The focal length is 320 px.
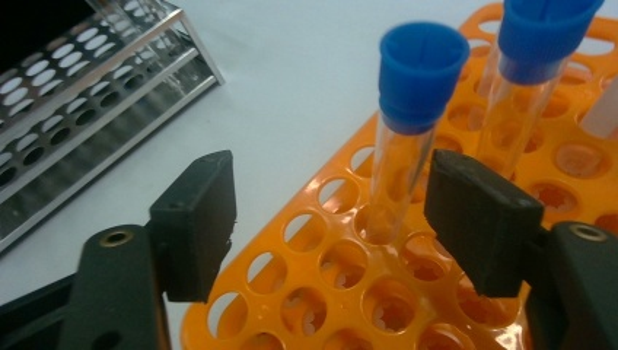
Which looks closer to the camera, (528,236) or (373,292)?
(528,236)

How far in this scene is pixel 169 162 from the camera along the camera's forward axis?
0.845ft

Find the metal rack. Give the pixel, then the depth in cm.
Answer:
(66, 88), 22.1 cm

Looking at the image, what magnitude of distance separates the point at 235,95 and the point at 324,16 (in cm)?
12.4

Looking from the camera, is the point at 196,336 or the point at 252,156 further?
the point at 252,156

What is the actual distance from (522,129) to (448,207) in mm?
36

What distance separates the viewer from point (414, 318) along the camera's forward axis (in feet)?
0.354

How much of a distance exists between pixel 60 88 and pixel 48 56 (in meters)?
0.062

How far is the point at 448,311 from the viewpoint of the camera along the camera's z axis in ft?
0.350

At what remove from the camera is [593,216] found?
4.35 inches

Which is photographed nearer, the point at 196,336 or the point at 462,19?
the point at 196,336

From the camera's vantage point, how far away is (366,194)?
139 millimetres

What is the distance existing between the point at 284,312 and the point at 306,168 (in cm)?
11.2

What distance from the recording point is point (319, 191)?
0.146 m

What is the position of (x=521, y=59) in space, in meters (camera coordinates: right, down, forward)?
(0.047, -0.026, 0.070)

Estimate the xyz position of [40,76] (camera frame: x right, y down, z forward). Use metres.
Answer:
(-0.206, -0.075, 0.242)

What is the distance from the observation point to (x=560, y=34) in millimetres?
61

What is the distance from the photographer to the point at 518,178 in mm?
125
